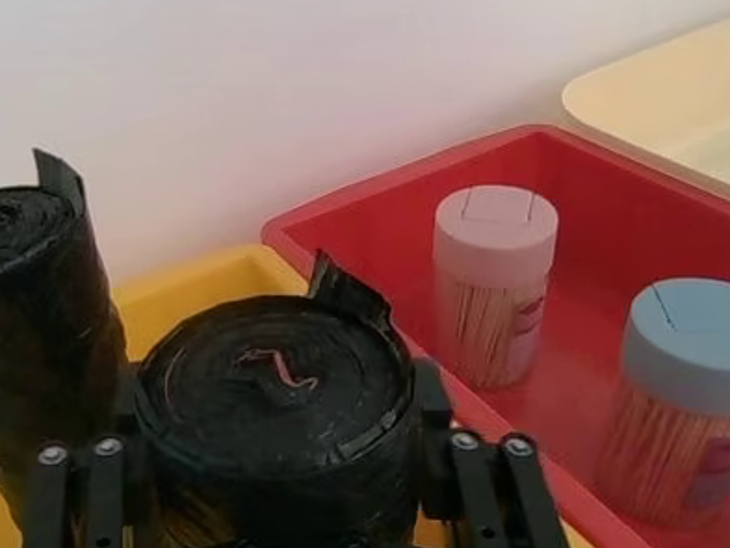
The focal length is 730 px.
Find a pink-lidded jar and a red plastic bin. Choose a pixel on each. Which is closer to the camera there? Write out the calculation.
Pink-lidded jar: pixel (495, 229), depth: about 30.4 cm
Red plastic bin: pixel (623, 216), depth: about 37.3 cm
Comparison: 30.4 < 37.3
Closer to the camera: pink-lidded jar
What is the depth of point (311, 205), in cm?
36.6
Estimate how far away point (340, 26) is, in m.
0.368
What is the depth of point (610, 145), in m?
0.390
